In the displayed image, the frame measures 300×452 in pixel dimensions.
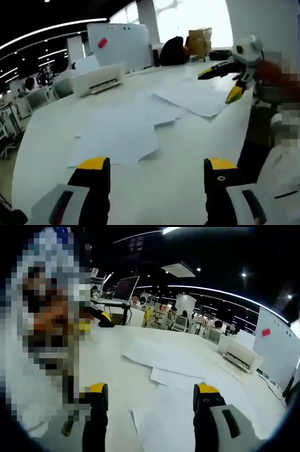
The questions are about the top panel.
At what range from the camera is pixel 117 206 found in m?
0.144

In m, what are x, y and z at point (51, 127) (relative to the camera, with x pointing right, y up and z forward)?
(-0.407, -0.075, 0.412)

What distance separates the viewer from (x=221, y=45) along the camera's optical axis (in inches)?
74.22

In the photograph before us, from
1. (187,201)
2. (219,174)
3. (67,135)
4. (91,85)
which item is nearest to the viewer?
(219,174)

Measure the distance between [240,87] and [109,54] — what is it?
4.146ft

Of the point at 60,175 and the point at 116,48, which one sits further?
the point at 116,48

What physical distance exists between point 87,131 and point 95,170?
1.025ft

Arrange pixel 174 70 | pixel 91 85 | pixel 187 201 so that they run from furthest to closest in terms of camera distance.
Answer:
pixel 174 70, pixel 91 85, pixel 187 201

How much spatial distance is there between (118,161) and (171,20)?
3082 mm

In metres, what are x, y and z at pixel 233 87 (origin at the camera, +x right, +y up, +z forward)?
(0.184, 0.052, 0.234)

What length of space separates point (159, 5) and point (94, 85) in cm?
289.3

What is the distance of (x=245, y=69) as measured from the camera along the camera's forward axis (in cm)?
24.2

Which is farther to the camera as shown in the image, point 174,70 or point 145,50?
point 145,50

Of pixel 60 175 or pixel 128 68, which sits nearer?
pixel 60 175

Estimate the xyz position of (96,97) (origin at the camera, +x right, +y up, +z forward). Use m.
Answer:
(-0.316, 0.086, 0.706)

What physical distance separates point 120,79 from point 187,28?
2187 mm

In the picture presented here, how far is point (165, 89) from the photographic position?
0.594m

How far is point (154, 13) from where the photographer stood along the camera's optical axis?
2.526m

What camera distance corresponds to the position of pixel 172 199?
0.478 feet

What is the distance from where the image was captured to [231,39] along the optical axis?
5.502ft

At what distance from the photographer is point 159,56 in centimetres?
153.4

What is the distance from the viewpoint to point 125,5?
2.997m

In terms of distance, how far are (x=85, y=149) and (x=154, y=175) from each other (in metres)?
0.185
